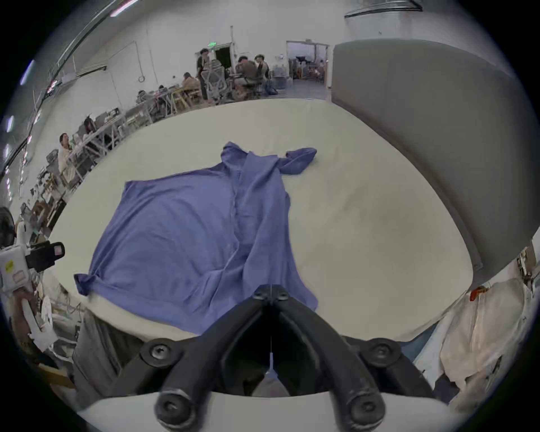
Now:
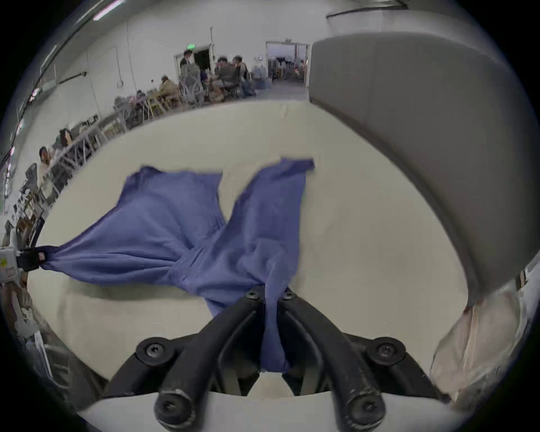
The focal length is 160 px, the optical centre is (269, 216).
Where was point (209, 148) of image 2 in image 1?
[246, 135]
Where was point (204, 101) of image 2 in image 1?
[227, 98]
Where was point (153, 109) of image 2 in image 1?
[176, 104]
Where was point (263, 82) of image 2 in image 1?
[285, 81]
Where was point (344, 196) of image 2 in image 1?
[363, 177]
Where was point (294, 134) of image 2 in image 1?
[320, 128]
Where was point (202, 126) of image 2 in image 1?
[235, 119]
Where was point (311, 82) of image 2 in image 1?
[333, 83]
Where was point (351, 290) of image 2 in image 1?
[371, 242]
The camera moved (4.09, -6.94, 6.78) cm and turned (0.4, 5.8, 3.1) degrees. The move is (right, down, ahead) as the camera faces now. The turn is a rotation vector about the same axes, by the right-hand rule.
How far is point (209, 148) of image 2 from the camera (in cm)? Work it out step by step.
Match in image 1: (246, 135)
Lens distortion: too large to triangulate
Depth ~ 48.4 cm
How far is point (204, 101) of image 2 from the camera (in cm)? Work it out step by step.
Match in image 1: (227, 98)
Lens distortion: too large to triangulate
Depth ~ 295.3 cm
